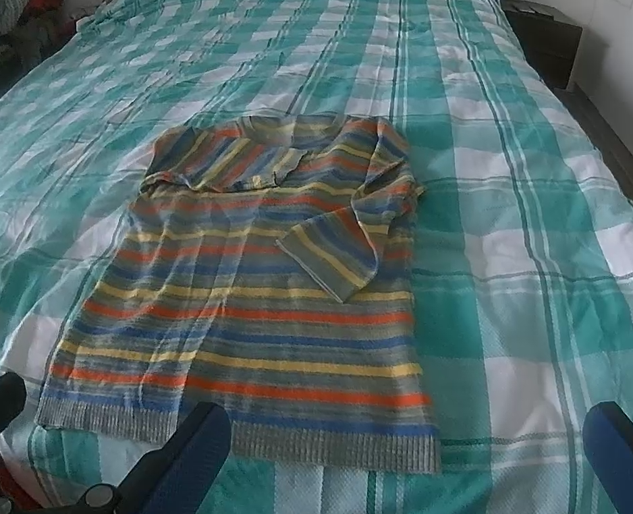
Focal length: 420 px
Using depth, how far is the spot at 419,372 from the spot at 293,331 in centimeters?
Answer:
11.3 cm
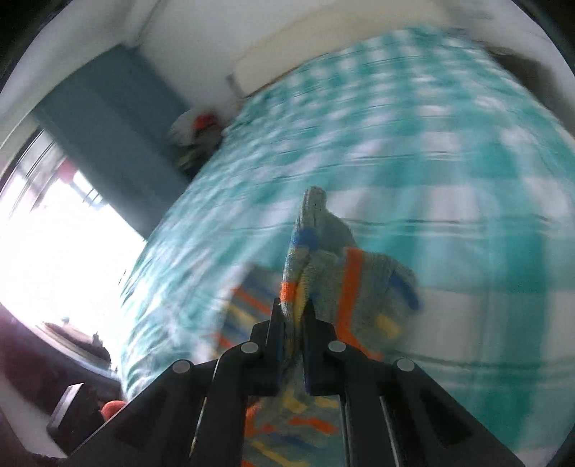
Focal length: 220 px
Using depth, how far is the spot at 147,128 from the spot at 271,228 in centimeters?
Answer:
213.9 cm
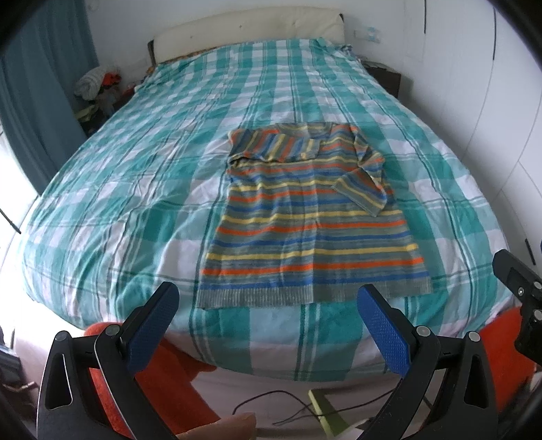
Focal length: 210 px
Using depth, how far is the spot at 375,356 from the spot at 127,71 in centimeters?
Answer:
264.1 cm
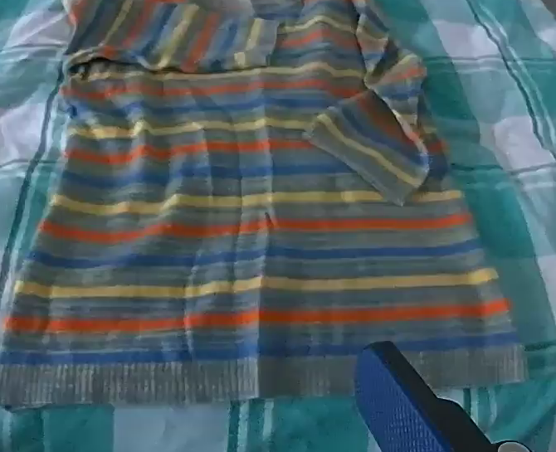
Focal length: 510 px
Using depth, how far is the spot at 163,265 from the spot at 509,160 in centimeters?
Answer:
34.5 cm
